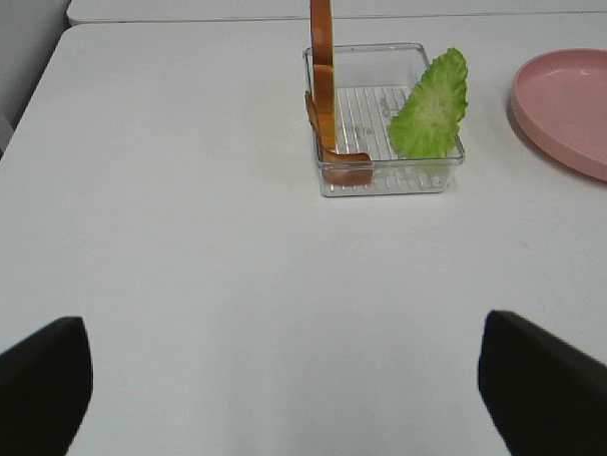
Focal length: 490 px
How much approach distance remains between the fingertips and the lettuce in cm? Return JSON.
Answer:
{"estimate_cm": 41.5}
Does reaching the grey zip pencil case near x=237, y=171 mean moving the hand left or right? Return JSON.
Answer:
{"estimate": null}
